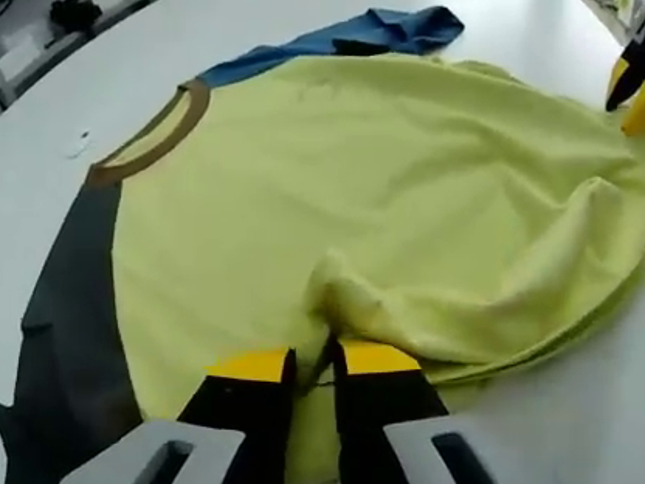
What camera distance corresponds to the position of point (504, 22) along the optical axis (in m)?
0.295

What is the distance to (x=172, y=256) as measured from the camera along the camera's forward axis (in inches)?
6.52

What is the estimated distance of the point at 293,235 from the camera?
165 mm

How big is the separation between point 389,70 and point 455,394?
0.698ft

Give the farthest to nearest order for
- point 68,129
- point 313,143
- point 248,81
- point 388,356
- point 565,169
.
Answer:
point 68,129
point 248,81
point 313,143
point 565,169
point 388,356

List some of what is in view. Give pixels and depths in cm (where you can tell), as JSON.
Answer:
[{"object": "white worktop", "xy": [0, 196]}, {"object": "dark grey sleeve", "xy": [70, 351], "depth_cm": 12.6}, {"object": "garment", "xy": [419, 211], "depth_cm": 16.2}, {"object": "blue sleeve", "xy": [338, 34]}, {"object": "brown collar", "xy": [158, 134], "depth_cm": 23.5}]

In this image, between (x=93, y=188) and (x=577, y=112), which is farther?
(x=93, y=188)

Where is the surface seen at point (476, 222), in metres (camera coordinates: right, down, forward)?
(0.078, -0.008, 0.153)

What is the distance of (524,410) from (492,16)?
1.416 ft

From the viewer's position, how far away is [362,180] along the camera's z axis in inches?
7.05

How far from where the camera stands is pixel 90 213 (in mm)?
194

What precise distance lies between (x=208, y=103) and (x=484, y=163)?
0.220 metres

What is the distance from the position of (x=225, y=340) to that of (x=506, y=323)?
4.61 inches

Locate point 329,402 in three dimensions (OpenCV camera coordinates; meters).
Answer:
(0.003, 0.063, 0.118)

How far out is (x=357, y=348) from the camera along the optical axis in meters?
0.110

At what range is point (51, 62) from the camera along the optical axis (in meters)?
1.347

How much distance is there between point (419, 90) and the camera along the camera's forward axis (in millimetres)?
212

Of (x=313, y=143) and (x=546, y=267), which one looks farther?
(x=313, y=143)
